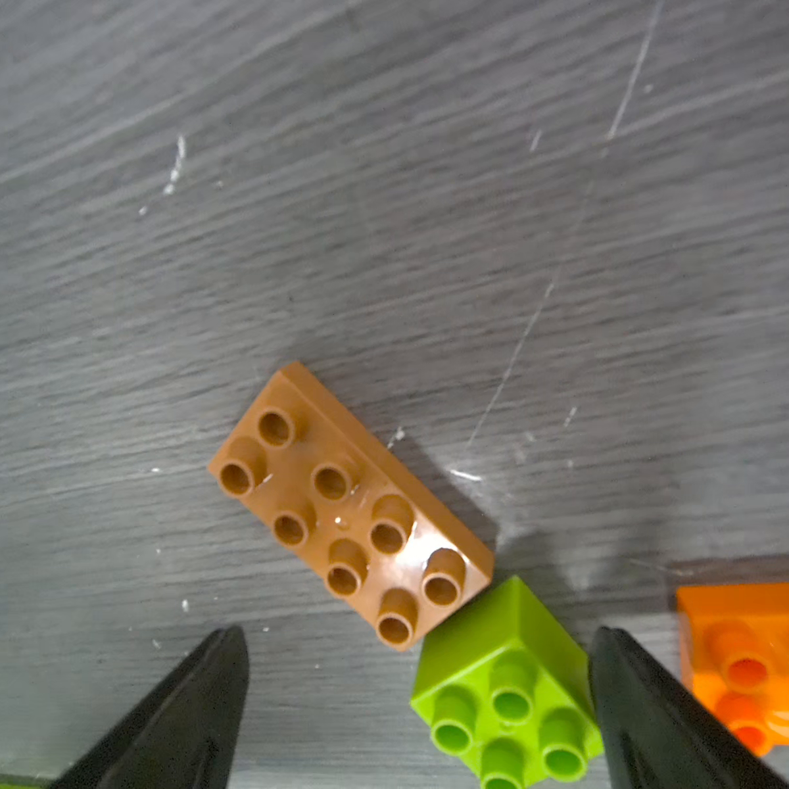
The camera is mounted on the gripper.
The hand is nearer to either the long lime green brick at pixel (x=500, y=697) or the orange brick at pixel (x=302, y=464), and that one is the long lime green brick.
